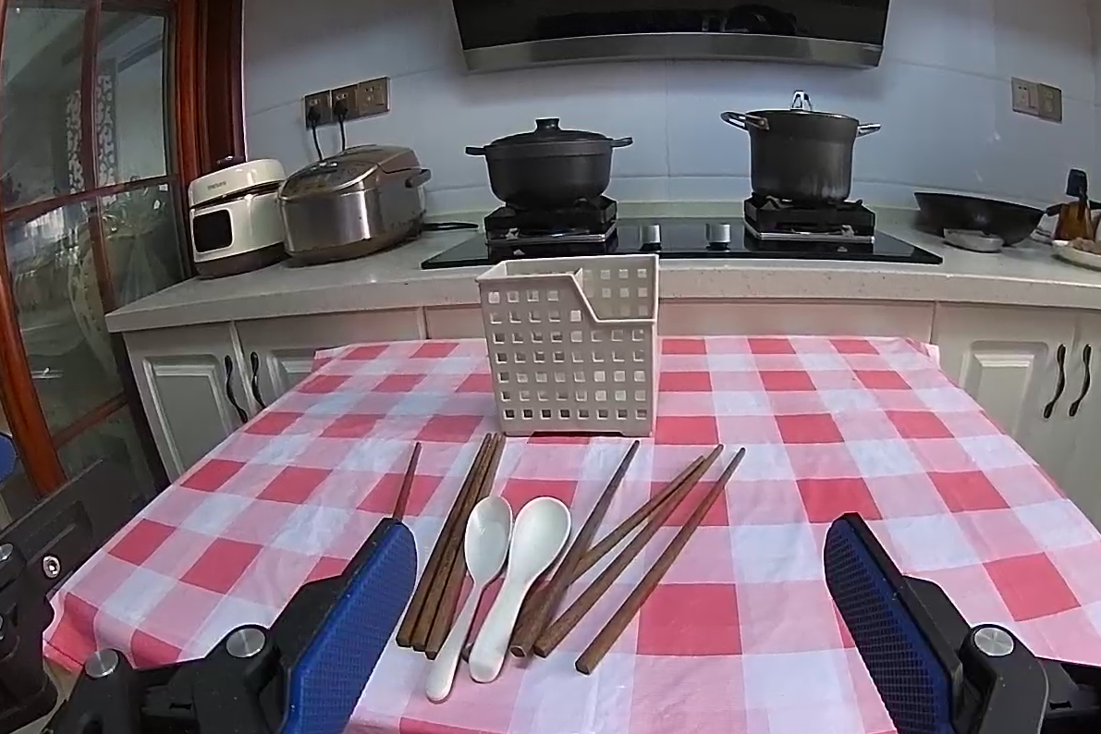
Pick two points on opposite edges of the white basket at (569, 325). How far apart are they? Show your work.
Real span ≈ 14.3 cm
Opposite edges: (487, 345), (654, 345)
Span in pixels = 654 - 487 = 167 px
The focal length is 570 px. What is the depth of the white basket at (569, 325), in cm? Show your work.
Depth = focal length * real span / span in pixels = 570 * 14.3 / 167 = 48.8 cm
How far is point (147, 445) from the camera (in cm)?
116.8
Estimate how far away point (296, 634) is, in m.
0.072
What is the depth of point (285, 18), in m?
1.127
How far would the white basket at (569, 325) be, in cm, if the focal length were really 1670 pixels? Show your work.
Depth = focal length * real span / span in pixels = 1670 * 14.3 / 167 = 143.0 cm
